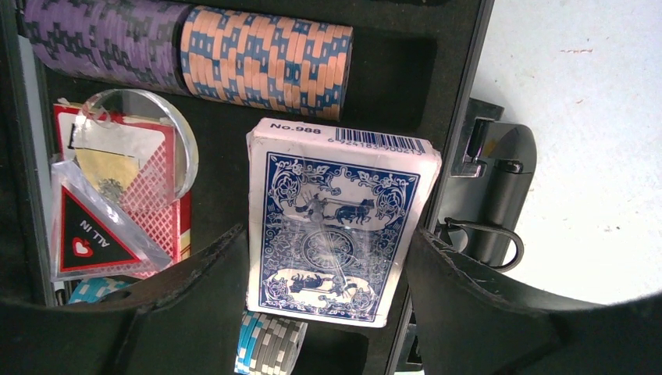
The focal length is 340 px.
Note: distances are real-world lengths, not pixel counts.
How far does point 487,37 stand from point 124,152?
0.195 meters

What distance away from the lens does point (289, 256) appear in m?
0.135

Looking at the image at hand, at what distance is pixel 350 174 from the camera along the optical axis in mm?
119

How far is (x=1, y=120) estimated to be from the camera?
17.1 cm

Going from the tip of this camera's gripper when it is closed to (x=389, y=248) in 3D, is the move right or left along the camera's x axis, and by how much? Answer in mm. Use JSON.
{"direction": "right", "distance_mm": 24}

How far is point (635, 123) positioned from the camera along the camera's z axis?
0.605 ft

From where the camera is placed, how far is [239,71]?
13.5 cm

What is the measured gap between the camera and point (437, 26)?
0.449 feet

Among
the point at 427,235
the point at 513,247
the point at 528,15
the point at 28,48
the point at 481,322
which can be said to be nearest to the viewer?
the point at 481,322

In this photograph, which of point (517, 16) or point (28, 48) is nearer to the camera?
point (28, 48)

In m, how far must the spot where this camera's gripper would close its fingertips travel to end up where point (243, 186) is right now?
0.051

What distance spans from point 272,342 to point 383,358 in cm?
6.4

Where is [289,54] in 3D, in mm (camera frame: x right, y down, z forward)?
(-17, -53, 131)

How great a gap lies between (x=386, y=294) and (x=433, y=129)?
0.075 meters

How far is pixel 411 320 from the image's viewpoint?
0.185 metres

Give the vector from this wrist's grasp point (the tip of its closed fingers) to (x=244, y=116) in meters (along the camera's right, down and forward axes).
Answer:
(-0.040, -0.051, 0.008)

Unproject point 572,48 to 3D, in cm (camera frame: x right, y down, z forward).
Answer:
(12.8, -7.5, 17.7)

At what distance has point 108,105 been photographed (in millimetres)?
150

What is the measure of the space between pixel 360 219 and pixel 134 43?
11.7 centimetres

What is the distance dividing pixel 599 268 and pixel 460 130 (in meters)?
0.153

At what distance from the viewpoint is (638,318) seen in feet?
0.121

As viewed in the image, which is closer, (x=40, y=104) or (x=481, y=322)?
(x=481, y=322)

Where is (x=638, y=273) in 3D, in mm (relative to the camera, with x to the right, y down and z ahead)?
(193, 53, 210)

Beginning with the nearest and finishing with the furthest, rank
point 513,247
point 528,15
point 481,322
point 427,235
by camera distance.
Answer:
point 481,322 < point 427,235 < point 528,15 < point 513,247

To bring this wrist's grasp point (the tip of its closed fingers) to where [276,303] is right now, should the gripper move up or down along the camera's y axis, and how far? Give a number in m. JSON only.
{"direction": "down", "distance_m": 0.032}

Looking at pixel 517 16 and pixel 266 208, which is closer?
pixel 266 208

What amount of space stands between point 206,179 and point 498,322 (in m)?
0.148
